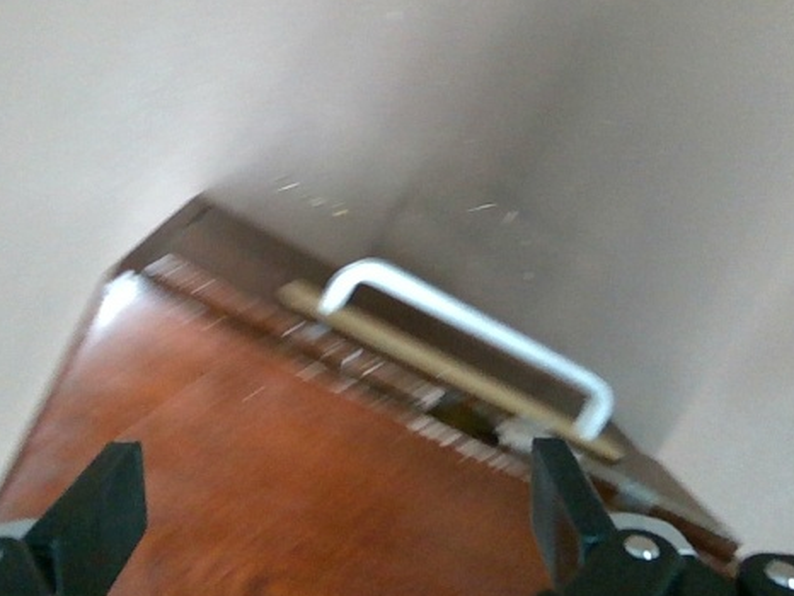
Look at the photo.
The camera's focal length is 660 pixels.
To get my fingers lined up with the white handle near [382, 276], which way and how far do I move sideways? 1.2 cm right
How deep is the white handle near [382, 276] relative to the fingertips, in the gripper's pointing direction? around 17.2 cm
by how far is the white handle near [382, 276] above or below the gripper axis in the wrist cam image 1.7 cm up
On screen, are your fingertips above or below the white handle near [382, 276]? below
